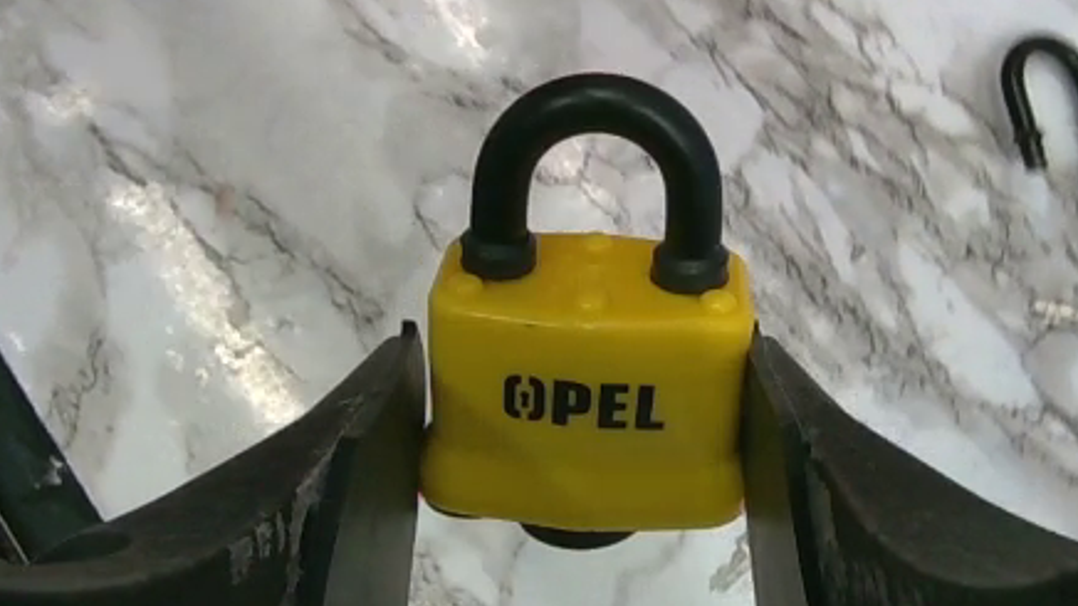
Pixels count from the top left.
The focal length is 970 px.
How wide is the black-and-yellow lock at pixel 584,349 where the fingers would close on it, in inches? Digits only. 1.7
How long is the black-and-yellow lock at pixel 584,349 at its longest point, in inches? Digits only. 2.5
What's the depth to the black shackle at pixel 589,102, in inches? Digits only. 4.8
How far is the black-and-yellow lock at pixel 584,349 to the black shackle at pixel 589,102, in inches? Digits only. 1.2
